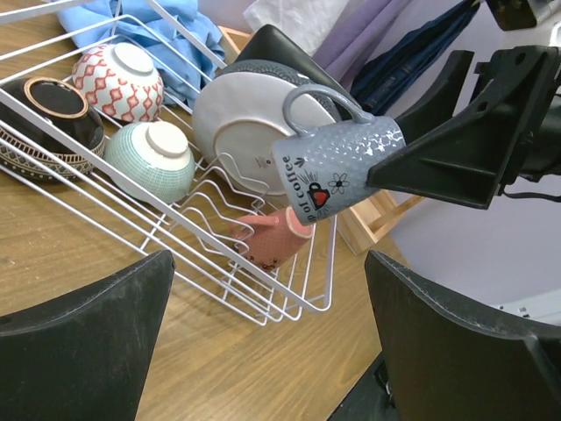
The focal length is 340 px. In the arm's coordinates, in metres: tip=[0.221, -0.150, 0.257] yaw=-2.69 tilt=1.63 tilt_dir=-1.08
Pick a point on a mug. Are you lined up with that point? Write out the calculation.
Mug: pixel (337, 167)
Spot straight below the gripper: (93, 395)
Gap right in the image ≈ 0.050 m
Gap up in the image ≈ 0.095 m
Image right, in the arm's axes = (cos(yaw), sin(yaw)) = (cos(-2.69), sin(-2.69)) = (-0.900, -0.436)
Image up, in the arm's axes = (-sin(yaw), cos(yaw)) = (0.436, -0.900)
Move = gap right * image right + gap up * image up = 0.050 * (-0.900, -0.436) + 0.095 * (0.436, -0.900) = (-0.004, -0.107) m
Target = tip + move = (0.221, -0.150) + (-0.004, -0.107) = (0.217, -0.257) m
Distance to move = sqrt((-0.004)^2 + (-0.107)^2) = 0.107 m
Lined up (within 0.02 m)? 0.107 >= 0.02, so no
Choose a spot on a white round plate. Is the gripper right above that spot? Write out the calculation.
White round plate: pixel (237, 118)
Spot straight below the gripper: (93, 395)
Gap right in the image ≈ 0.021 m
Gap up in the image ≈ 0.271 m
Image right, in the arm's axes = (cos(yaw), sin(yaw)) = (cos(-2.69), sin(-2.69)) = (-0.900, -0.436)
Image up, in the arm's axes = (-sin(yaw), cos(yaw)) = (0.436, -0.900)
Move = gap right * image right + gap up * image up = 0.021 * (-0.900, -0.436) + 0.271 * (0.436, -0.900) = (0.099, -0.253) m
Target = tip + move = (0.221, -0.150) + (0.099, -0.253) = (0.320, -0.403) m
Distance to move = sqrt(0.099^2 + (-0.253)^2) = 0.272 m
Lined up (within 0.02 m)? 0.272 >= 0.02, so no
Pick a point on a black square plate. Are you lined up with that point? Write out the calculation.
Black square plate: pixel (281, 48)
Spot straight below the gripper: (93, 395)
Gap right in the image ≈ 0.037 m
Gap up in the image ≈ 0.376 m
Image right, in the arm's axes = (cos(yaw), sin(yaw)) = (cos(-2.69), sin(-2.69)) = (-0.900, -0.436)
Image up, in the arm's axes = (-sin(yaw), cos(yaw)) = (0.436, -0.900)
Move = gap right * image right + gap up * image up = 0.037 * (-0.900, -0.436) + 0.376 * (0.436, -0.900) = (0.131, -0.355) m
Target = tip + move = (0.221, -0.150) + (0.131, -0.355) = (0.352, -0.505) m
Distance to move = sqrt(0.131^2 + (-0.355)^2) = 0.378 m
Lined up (within 0.02 m)? 0.378 >= 0.02, so no
